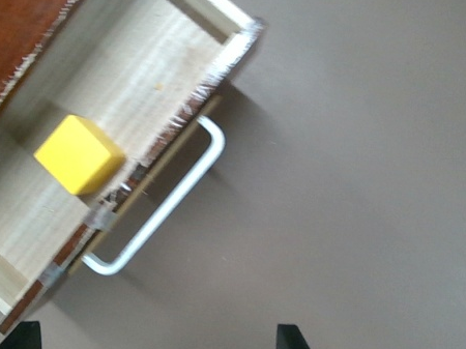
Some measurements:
Suppose the image is a map with north at the top. Is the white U-shaped handle located at (111, 268) north of the yellow block located at (81, 157)? Format: JSON
Answer:
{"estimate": "no"}
Drag the white U-shaped handle located at (111, 268) horizontally toward the nearest side edge of the frame. Which of its sides is at the front, right or left? Format: JSON
Answer:
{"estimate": "left"}
